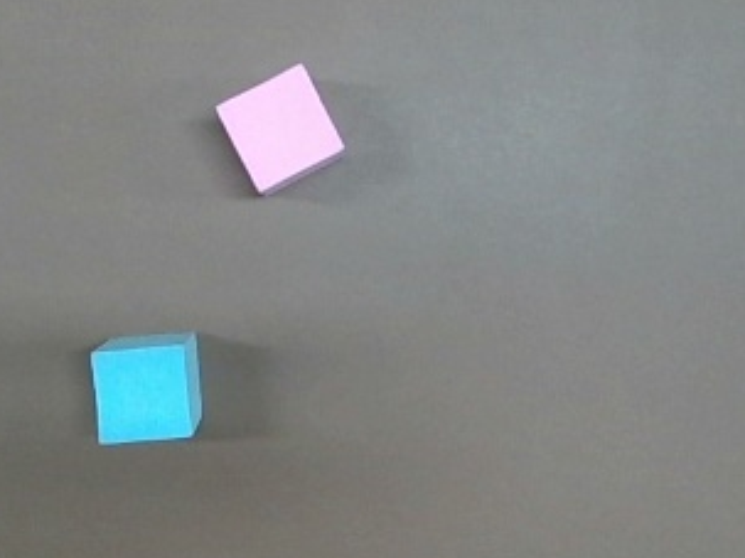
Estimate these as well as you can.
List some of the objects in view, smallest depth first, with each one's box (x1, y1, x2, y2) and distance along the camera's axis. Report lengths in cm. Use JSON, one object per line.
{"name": "blue cube", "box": [91, 332, 202, 445], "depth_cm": 58.7}
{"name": "pink cube", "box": [216, 64, 344, 194], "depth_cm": 59.1}

